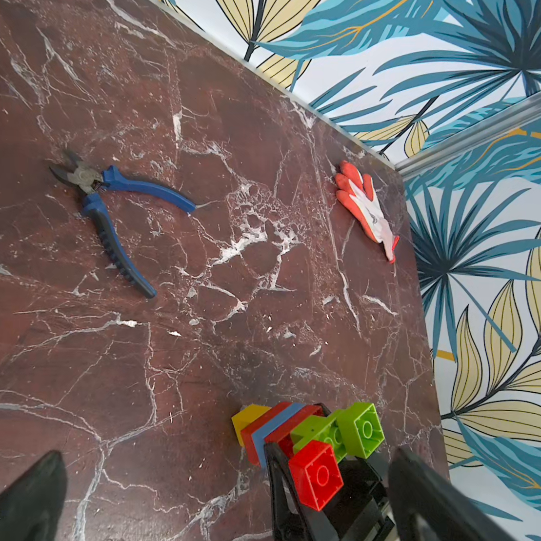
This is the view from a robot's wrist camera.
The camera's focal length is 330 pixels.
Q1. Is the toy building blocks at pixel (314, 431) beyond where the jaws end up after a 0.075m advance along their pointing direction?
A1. yes

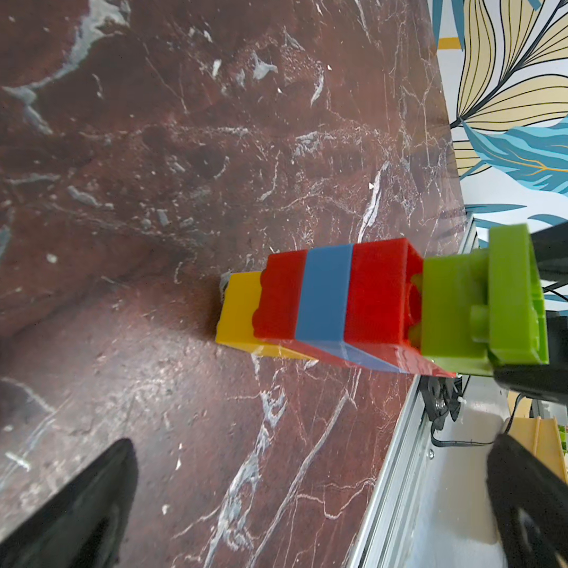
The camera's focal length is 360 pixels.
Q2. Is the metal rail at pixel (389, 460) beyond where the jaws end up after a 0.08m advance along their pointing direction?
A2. yes

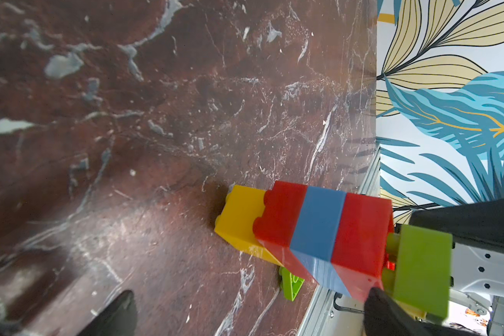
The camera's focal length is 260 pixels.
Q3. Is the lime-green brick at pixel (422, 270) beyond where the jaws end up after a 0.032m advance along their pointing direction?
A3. no

